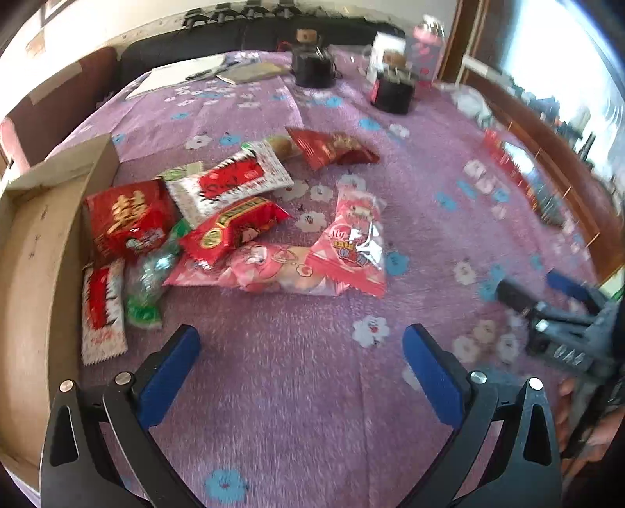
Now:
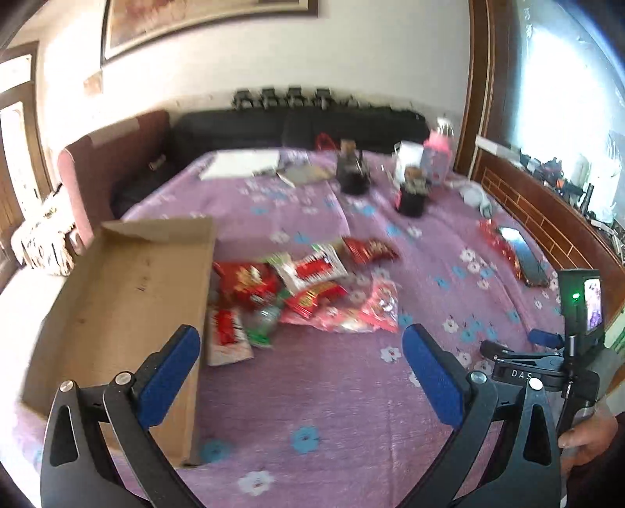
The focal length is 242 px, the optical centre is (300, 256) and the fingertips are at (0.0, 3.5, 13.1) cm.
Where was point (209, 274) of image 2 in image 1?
[76, 213]
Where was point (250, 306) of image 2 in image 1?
[132, 257]
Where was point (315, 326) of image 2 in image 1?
[226, 287]
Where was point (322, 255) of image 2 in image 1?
[246, 155]
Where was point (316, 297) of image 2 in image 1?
[228, 229]
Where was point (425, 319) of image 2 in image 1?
[427, 259]
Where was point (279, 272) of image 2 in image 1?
[173, 191]
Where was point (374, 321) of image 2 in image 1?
[339, 274]
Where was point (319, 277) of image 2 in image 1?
[239, 191]
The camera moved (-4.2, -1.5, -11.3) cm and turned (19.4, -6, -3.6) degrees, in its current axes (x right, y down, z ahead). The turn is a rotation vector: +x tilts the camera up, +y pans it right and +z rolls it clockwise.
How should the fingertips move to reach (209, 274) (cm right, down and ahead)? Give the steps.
In image 1: (76, 213)
Lens distortion: too large to triangulate
Depth ~ 24.0 cm
Right of the camera ~ -9.5 cm
Down from the camera ~ 1.9 cm
From the fingertips = (right, down, depth) - fingertips = (-9.5, 1.9, 24.0) - (0.0, 3.5, 13.1) = (-9.5, -1.6, 10.9) cm
Is that point where the fingertips would close? no
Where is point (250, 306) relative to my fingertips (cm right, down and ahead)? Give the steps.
In image 1: (132, 257)
Lens distortion: too large to triangulate
Depth ~ 23.8 cm
Right of the camera ~ -5.1 cm
Down from the camera ~ 5.1 cm
From the fingertips = (right, down, depth) - fingertips = (-5.1, 5.1, 23.8) - (0.0, 3.5, 13.1) = (-5.1, 1.6, 10.7) cm
Is that point where the fingertips would close? no
